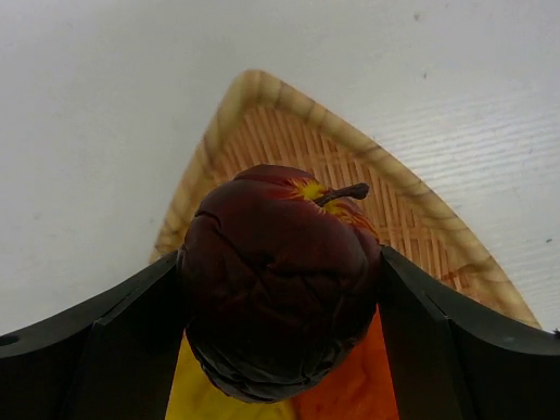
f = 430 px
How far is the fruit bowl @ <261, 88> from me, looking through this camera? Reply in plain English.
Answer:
17.8 centimeters, roughly.
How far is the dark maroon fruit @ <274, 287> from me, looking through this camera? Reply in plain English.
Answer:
10.9 centimeters, roughly.
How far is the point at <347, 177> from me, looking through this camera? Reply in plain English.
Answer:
20.2 centimeters, roughly.
